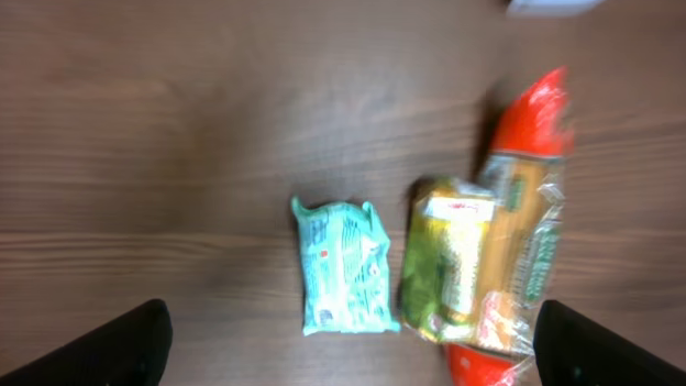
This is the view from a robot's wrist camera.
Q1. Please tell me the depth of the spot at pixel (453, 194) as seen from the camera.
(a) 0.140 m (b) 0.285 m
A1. (b) 0.285 m

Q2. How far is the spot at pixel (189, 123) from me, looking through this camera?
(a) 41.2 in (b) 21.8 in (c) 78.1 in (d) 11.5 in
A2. (d) 11.5 in

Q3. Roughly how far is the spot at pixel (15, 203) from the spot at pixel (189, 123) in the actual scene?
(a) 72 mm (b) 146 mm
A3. (b) 146 mm

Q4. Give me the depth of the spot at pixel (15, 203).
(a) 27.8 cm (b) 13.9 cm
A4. (a) 27.8 cm

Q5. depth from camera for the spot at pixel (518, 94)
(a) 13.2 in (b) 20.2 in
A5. (a) 13.2 in

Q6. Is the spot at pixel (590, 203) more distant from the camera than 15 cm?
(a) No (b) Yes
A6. (b) Yes

